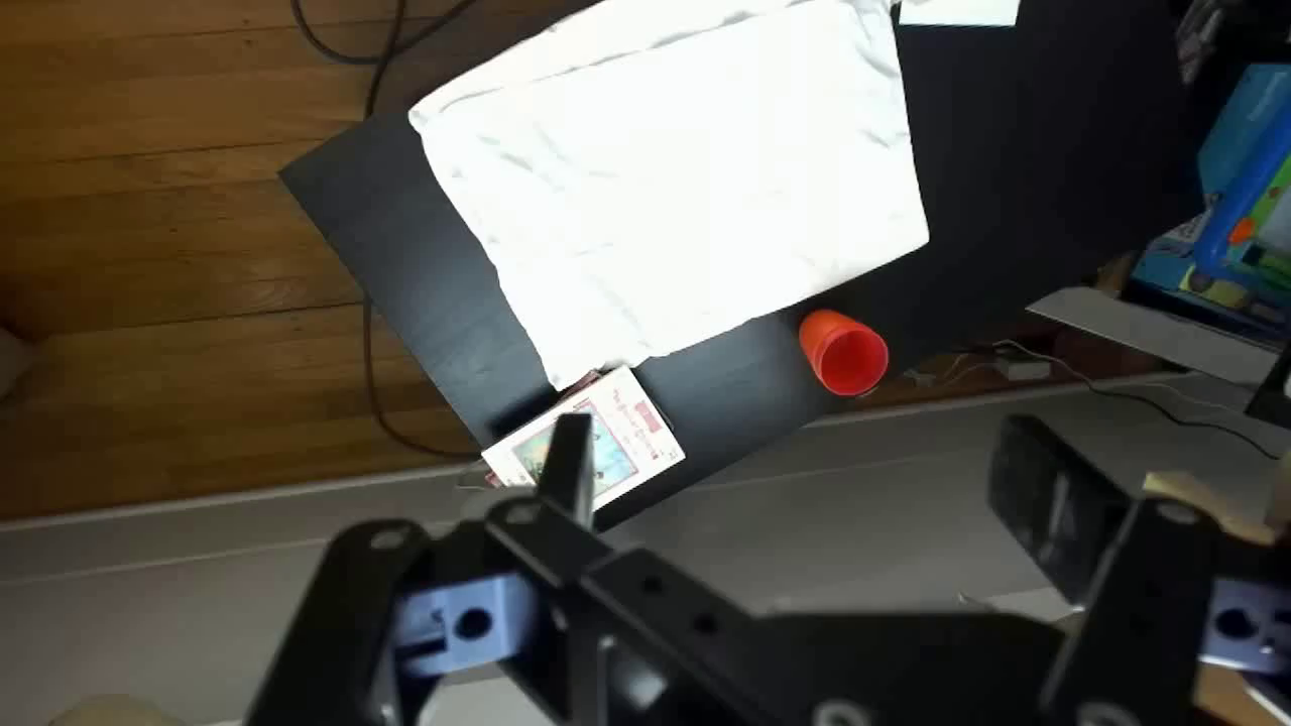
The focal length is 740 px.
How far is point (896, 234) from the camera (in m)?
0.835
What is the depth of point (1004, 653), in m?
0.088
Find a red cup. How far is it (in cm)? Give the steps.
Position in the image: (844, 349)
Edge pixels: (799, 334), (881, 375)
Size in the image = √((881 - 799)² + (375 - 334)²) = 92 px
Actual size ≈ 10.1 cm
Distance from the camera = focal length · actual size / size in the image = 740 · 10.1 / 92 = 81.2 cm
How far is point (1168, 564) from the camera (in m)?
0.098
